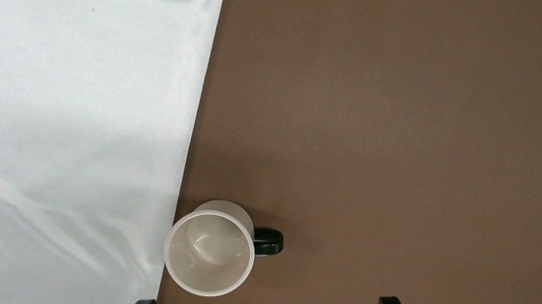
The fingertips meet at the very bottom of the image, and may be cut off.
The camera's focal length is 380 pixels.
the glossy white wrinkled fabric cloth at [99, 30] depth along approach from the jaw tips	313 millimetres
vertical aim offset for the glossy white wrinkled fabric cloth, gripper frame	Up 191 millimetres
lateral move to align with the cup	Left 89 millimetres
